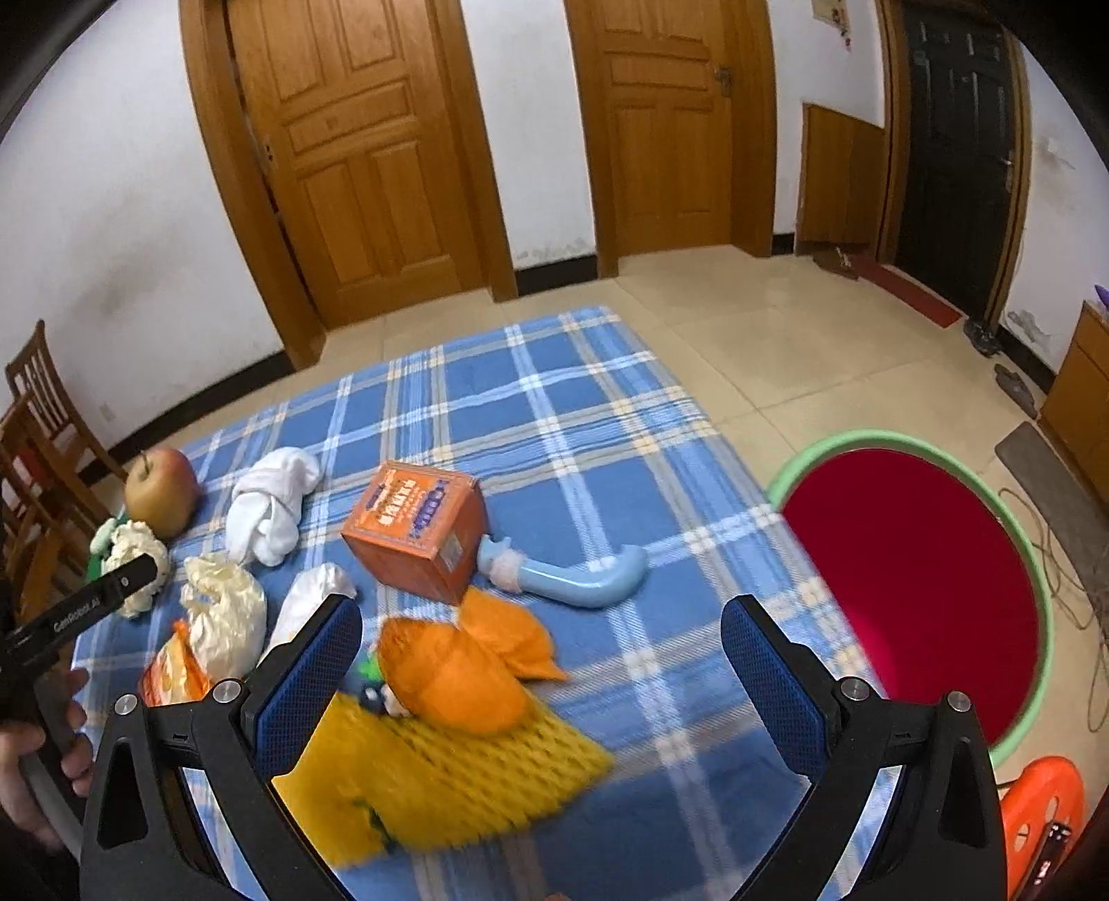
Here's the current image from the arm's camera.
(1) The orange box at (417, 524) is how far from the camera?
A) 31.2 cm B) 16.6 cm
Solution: B
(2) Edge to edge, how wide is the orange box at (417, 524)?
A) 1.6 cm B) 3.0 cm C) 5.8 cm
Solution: C
